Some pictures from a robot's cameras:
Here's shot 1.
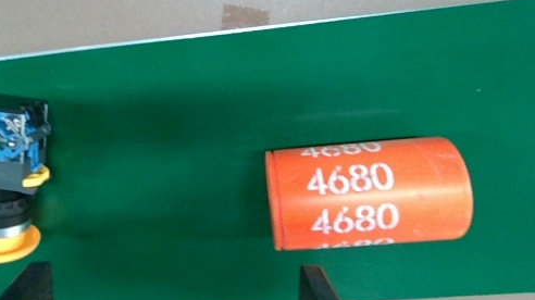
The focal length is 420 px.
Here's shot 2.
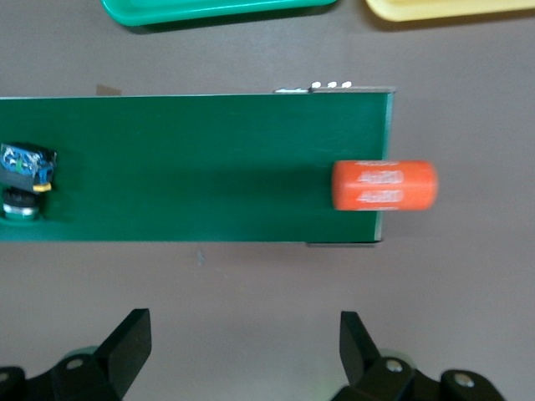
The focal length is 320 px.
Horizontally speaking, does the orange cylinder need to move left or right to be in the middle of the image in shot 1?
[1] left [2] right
1
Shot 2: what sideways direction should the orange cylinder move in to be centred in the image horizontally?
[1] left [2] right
1
